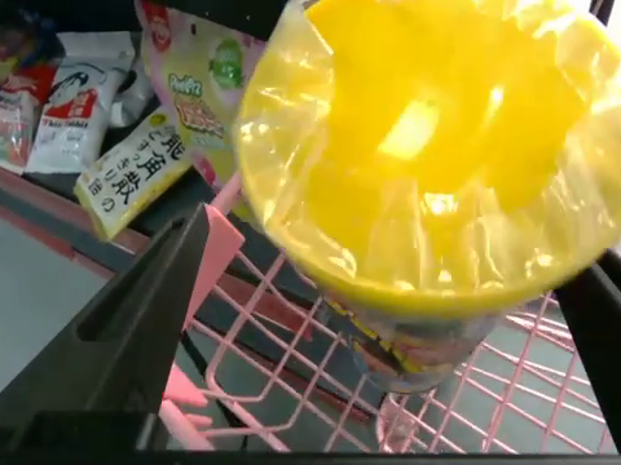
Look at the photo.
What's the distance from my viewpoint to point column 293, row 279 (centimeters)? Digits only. 40.9
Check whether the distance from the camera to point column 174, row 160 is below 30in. Yes
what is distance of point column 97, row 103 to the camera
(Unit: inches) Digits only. 22.6
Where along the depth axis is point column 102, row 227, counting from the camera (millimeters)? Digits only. 487
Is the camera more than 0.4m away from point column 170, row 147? Yes
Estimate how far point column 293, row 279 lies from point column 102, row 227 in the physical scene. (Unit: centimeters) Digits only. 23.4
